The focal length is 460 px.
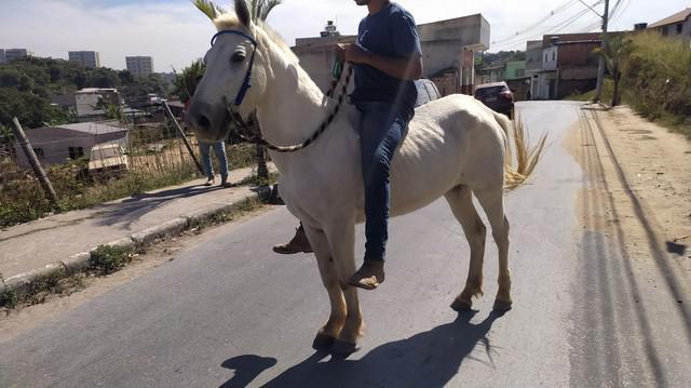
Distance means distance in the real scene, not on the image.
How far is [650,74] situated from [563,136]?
1485 centimetres

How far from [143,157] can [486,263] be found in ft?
23.2

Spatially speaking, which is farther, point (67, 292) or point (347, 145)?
point (67, 292)

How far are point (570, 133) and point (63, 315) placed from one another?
14742mm

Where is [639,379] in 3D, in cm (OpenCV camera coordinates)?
(162, 102, 254)

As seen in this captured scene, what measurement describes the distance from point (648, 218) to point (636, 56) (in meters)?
28.1

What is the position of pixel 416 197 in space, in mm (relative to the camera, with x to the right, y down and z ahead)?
(459, 21, 3000)

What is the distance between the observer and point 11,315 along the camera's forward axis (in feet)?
12.2

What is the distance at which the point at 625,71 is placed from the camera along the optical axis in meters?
29.3

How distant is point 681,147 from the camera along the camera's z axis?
10.9m

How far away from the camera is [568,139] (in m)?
13.1

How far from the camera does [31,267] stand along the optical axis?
4.25 m

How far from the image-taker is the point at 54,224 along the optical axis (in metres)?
5.91

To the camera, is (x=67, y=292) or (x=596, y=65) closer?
(x=67, y=292)

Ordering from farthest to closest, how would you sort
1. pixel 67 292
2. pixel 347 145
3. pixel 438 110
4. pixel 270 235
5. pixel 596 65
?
pixel 596 65
pixel 270 235
pixel 67 292
pixel 438 110
pixel 347 145

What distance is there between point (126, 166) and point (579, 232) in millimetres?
7786

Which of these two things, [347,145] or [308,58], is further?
[308,58]

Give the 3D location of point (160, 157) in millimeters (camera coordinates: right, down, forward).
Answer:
(-3760, -745, 9375)

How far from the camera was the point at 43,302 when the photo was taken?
394 centimetres

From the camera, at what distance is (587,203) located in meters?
6.35

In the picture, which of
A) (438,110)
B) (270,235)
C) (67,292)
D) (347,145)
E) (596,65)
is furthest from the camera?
(596,65)

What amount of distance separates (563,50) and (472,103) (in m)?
54.1

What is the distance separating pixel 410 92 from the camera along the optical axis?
292cm
